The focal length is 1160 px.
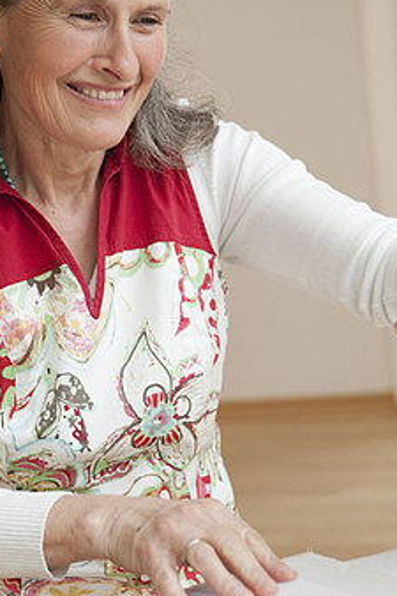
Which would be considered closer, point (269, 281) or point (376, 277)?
point (376, 277)

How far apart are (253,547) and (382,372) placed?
3.19 metres

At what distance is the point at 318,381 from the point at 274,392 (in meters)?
0.16

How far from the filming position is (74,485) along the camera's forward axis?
3.85 ft

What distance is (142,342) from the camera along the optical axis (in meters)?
1.19

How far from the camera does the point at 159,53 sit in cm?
118

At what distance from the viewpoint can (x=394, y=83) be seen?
356 centimetres

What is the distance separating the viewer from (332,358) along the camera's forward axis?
13.1 ft

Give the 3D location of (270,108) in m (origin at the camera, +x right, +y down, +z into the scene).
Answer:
(0.24, -0.64, 3.95)

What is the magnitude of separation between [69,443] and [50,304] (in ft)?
0.46

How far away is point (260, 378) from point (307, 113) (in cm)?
93

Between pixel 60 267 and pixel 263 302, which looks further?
pixel 263 302

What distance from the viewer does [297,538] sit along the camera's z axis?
258 cm

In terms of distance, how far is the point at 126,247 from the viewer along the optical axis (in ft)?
3.96

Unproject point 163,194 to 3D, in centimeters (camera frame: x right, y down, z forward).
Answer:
(-4, -11, 125)

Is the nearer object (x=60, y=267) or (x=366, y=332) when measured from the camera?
(x=60, y=267)

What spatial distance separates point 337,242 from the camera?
1219mm

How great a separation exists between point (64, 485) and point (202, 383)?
18cm

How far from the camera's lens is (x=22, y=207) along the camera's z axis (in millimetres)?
1168

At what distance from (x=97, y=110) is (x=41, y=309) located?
0.21 metres

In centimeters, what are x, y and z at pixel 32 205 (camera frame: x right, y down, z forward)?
(-17, -9, 119)
